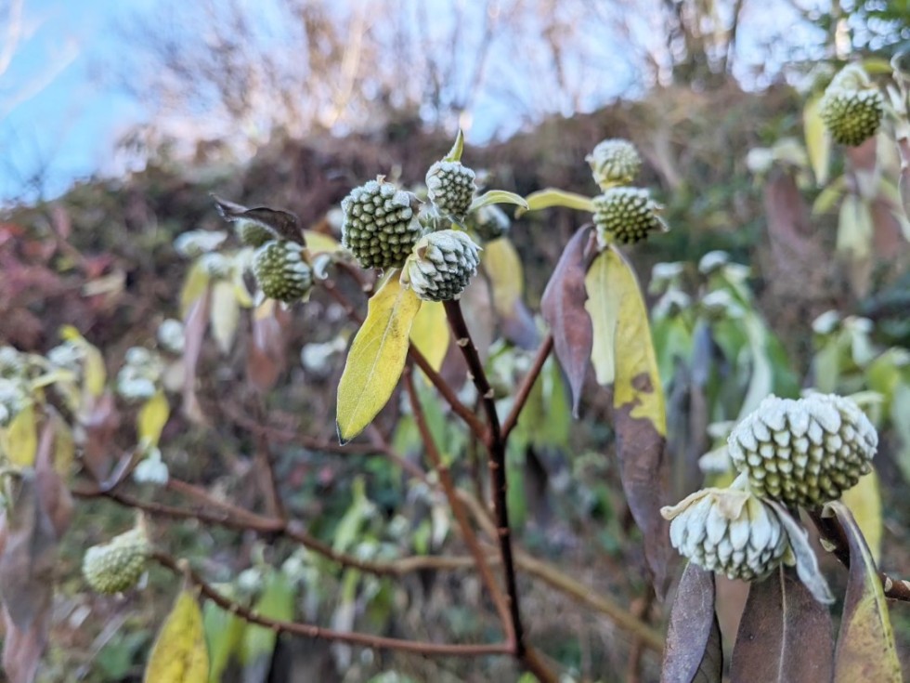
### Work out how far the curled dry leaf located at x=570, y=313 is from the yellow leaf located at x=624, y=339. (in inches)
0.9 in

### The curled dry leaf located at x=570, y=313 is how far from the camera? (in inches)
10.8 in

